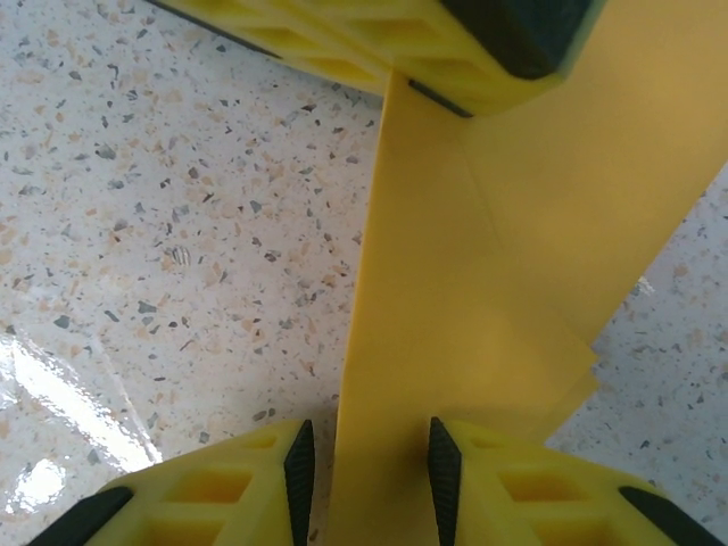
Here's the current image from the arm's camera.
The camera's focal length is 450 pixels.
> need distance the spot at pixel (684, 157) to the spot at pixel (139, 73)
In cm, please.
approximately 13.9 cm
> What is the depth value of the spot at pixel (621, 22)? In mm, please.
approximately 114 mm
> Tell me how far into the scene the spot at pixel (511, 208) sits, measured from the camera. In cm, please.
approximately 10.4 cm
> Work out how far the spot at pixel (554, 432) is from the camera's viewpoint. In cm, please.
approximately 10.5 cm
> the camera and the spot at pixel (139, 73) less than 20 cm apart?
yes
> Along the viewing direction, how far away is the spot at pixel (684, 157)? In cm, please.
approximately 11.5 cm
